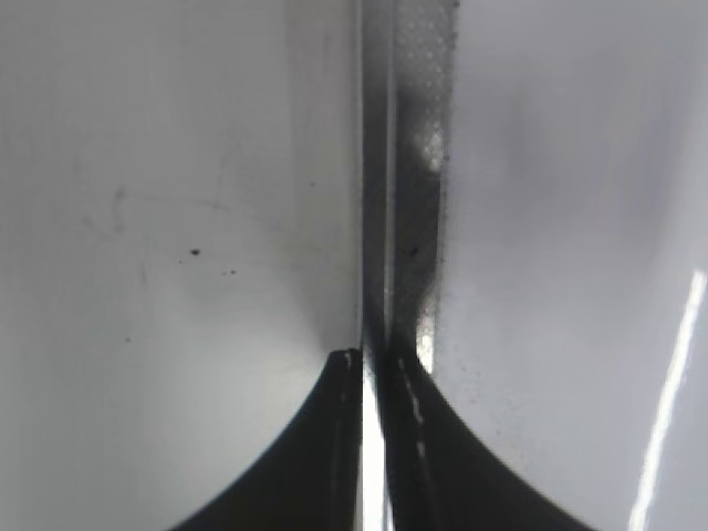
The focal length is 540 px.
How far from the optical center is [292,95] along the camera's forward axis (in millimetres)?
105

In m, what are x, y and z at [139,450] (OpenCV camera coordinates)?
(-0.052, 0.050, 0.134)

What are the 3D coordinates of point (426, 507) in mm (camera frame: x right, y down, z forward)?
(9, 31, 66)

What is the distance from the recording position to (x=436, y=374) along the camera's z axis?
0.426ft

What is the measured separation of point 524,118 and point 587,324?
0.170ft

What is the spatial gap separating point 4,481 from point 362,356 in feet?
0.32

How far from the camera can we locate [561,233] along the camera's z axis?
0.391 feet

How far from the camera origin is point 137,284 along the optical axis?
12.0 cm

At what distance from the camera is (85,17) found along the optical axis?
0.326 feet

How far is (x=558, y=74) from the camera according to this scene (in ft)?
0.35

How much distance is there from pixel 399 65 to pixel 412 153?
17mm

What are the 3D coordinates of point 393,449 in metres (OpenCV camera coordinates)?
(0.007, 0.037, 0.101)

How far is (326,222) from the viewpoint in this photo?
11.6cm

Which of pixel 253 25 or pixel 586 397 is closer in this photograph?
pixel 253 25

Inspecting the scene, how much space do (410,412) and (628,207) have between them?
0.07 metres

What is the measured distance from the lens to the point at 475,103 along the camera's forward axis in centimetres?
10.8

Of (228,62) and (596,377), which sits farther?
(596,377)

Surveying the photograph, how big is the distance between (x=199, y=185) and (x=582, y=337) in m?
0.09

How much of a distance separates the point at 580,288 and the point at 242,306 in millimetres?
77

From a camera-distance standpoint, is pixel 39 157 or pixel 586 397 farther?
pixel 586 397

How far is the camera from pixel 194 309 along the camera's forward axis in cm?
12.3
